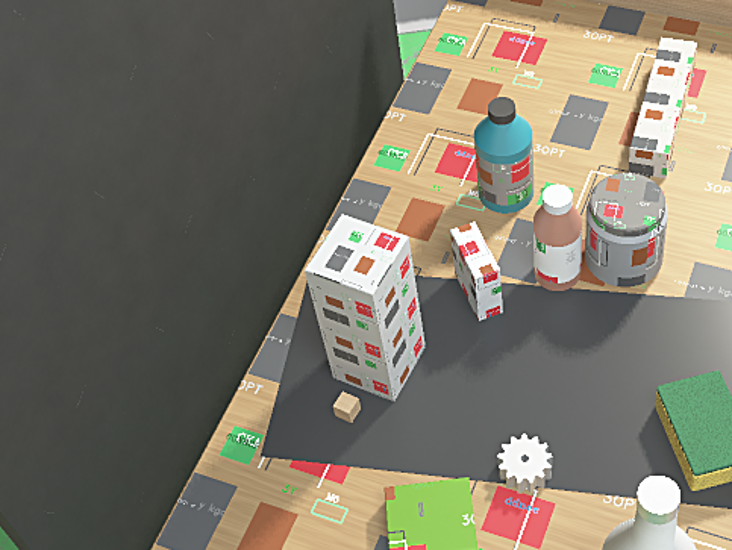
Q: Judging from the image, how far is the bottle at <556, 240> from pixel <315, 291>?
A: 27 cm.
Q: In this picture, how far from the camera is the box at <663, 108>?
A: 145 cm.
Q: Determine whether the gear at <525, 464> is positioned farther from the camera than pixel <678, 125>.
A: No.
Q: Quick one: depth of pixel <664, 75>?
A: 148 cm.
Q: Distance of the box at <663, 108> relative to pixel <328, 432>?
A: 55 cm.
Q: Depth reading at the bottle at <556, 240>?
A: 129 cm.
